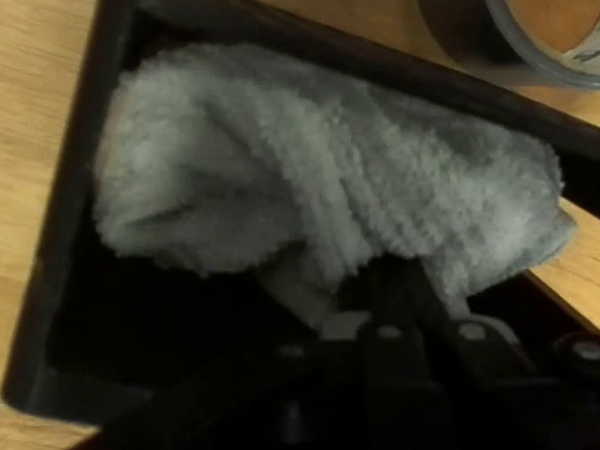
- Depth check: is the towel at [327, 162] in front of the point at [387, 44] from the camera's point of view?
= yep
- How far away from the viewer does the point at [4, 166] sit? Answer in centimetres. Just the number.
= 23.9
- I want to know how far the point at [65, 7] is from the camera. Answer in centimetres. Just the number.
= 23.2
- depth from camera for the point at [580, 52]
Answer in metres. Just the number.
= 0.276
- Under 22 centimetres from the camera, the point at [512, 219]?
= yep
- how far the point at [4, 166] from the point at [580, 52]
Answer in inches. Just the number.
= 8.6
